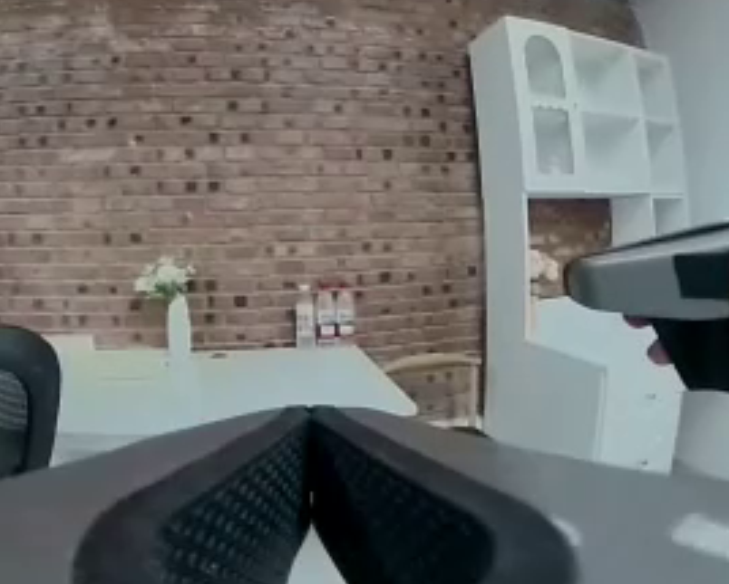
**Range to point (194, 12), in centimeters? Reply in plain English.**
Seen from the camera, point (194, 12) lies at a depth of 123.5 cm.

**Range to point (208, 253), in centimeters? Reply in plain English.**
Seen from the camera, point (208, 253) lies at a depth of 138.3 cm.

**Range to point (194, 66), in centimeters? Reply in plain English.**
Seen from the camera, point (194, 66) lies at a depth of 127.0 cm.

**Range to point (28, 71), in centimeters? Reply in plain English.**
Seen from the camera, point (28, 71) lies at a depth of 107.7 cm.

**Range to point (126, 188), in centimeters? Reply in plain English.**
Seen from the camera, point (126, 188) lies at a depth of 126.3 cm.

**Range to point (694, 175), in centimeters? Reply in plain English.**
Seen from the camera, point (694, 175) lies at a depth of 179.0 cm.

